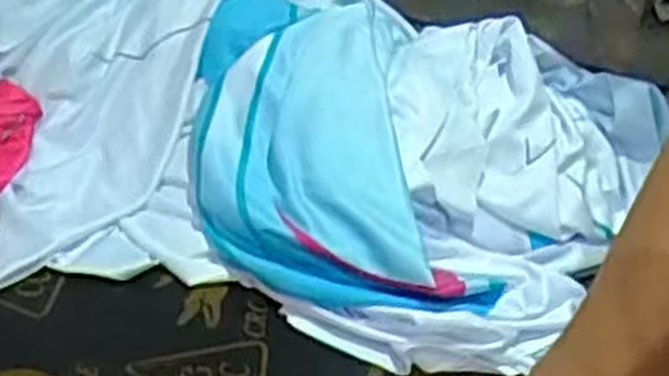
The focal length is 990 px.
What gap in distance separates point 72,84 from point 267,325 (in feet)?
0.950

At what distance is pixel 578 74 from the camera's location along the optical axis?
813 mm

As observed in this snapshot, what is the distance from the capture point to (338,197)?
0.691 m

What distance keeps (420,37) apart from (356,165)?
182 mm

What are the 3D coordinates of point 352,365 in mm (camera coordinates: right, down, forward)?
(11, 113, 635)

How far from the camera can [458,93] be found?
0.776 meters

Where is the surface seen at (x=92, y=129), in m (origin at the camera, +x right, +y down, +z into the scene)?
(-0.196, -0.048, 0.798)

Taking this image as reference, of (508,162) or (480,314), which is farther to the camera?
(508,162)

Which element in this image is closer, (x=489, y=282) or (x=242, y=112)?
(x=489, y=282)

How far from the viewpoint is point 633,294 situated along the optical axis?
0.374 m

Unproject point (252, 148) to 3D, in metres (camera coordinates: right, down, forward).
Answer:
(-0.062, -0.029, 0.741)

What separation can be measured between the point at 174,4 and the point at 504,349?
1.334 ft

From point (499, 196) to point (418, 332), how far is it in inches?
6.44

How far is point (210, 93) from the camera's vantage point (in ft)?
2.615

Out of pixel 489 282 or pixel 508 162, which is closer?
pixel 489 282

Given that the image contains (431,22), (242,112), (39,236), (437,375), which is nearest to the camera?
(437,375)

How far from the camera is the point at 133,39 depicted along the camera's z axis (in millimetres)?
821

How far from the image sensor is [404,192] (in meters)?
0.698

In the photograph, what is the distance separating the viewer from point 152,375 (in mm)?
600

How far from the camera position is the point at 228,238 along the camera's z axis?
0.707 m

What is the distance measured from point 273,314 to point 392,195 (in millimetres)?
117

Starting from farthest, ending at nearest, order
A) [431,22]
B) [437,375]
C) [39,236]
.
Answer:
1. [431,22]
2. [39,236]
3. [437,375]

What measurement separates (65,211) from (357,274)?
230 mm
